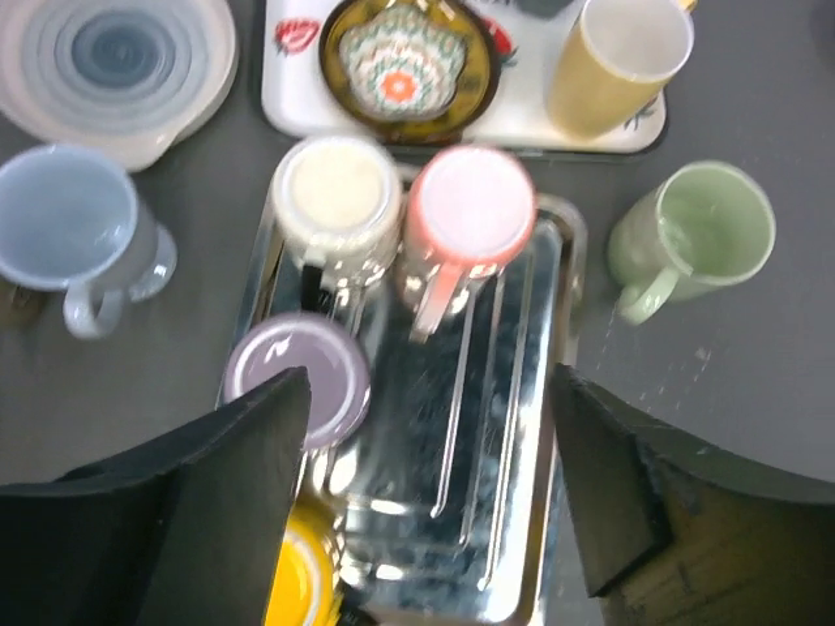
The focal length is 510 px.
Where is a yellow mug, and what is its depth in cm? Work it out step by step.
Pixel: (628, 46)
Edge pixels: (556, 69), (680, 69)
Size in the image = 680 - 556 = 124 px
True size ≈ 8.6 cm
Depth = focal length * true size / size in the image = 510 * 8.6 / 124 = 35.4 cm
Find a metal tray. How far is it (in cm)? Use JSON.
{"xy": [441, 494], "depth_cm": 37.6}
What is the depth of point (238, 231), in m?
0.396
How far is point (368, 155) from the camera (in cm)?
32.8
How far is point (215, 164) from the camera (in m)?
0.404
